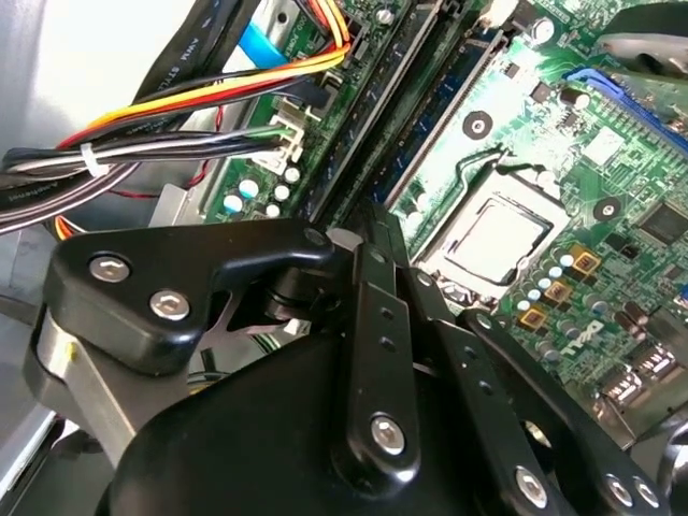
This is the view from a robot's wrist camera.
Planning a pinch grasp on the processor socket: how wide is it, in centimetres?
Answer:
Probably around 5.5 centimetres.
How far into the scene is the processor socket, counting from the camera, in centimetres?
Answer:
The processor socket sits about 18.5 centimetres away.
